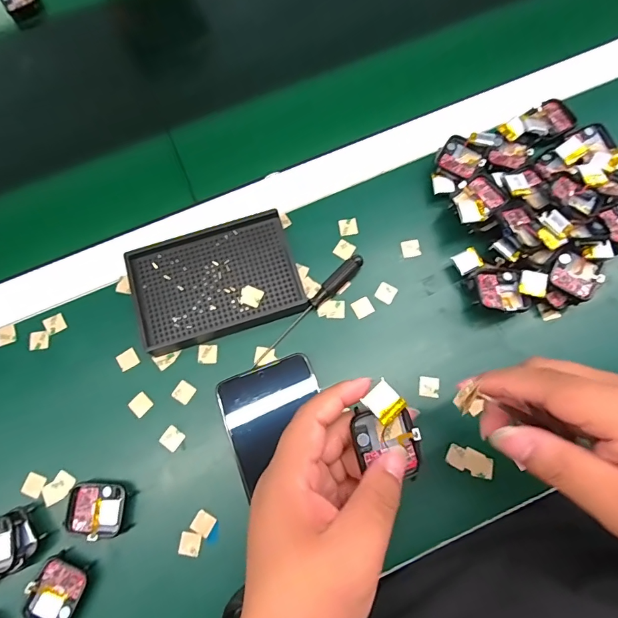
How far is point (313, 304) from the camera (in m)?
0.34
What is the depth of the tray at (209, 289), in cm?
35.4
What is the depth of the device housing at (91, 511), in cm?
31.2
